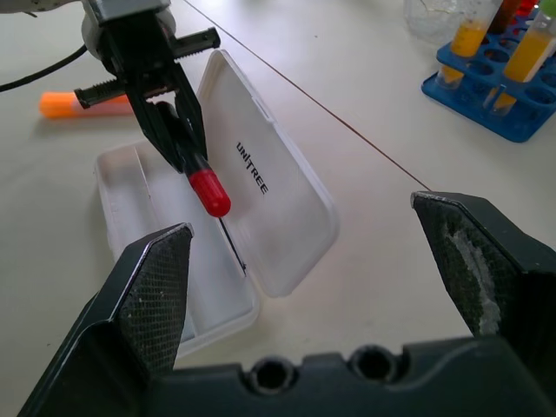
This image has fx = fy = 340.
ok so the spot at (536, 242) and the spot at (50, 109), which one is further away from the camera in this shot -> the spot at (50, 109)
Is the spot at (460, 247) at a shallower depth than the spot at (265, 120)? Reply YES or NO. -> YES
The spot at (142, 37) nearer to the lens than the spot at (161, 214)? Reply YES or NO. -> YES
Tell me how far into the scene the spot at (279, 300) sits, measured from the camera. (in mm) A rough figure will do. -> 251 mm
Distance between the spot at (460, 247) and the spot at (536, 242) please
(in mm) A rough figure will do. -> 15 mm
